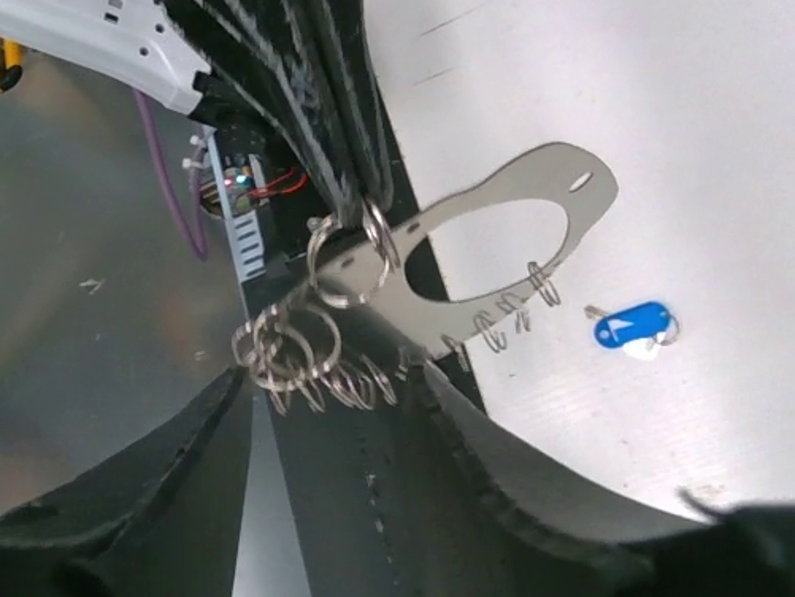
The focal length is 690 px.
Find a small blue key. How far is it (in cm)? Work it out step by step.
Pixel: (637, 323)
Edges: (595, 337), (670, 313)
Apparent size = √((670 - 595)² + (337 - 313)²) = 79 px
Actual size ≈ 5.0 cm
Distance from the camera = focal length × actual size / apparent size = 690 × 5.0 / 79 = 43.7 cm
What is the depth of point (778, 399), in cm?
41.6
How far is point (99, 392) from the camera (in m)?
0.614
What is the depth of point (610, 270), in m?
0.470
